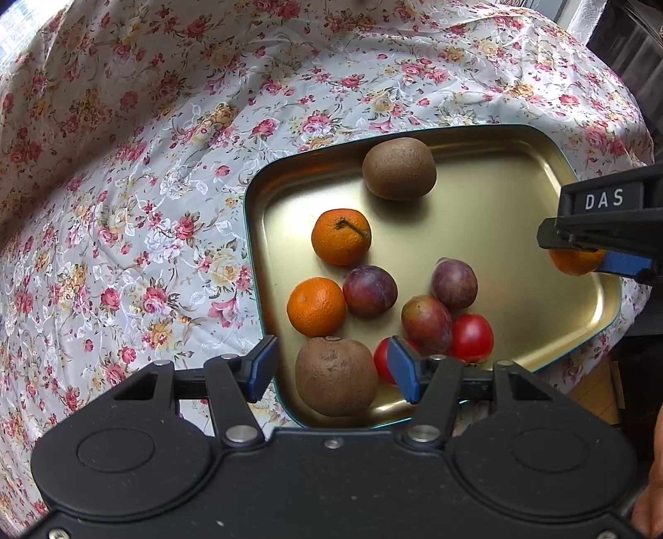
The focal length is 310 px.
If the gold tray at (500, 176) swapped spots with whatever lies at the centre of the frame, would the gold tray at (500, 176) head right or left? Left.
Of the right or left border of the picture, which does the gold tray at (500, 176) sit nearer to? Right.
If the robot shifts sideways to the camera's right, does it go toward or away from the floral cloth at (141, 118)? Away from.
